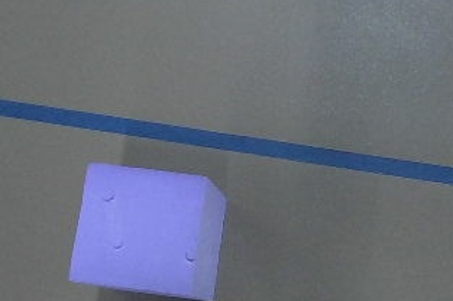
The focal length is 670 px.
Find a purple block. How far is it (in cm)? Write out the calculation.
Pixel: (149, 225)
Opposite edges: (140, 292), (156, 171)
Size in pixels = √((156 − 140)² + (292 − 171)²) = 122 px
Real size ≈ 6.0 cm
Depth = focal length × real size / size in pixels = 670 × 6.0 / 122 = 33.0 cm
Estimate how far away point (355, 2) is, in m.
0.41
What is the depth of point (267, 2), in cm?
40.7
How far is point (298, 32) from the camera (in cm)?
40.4
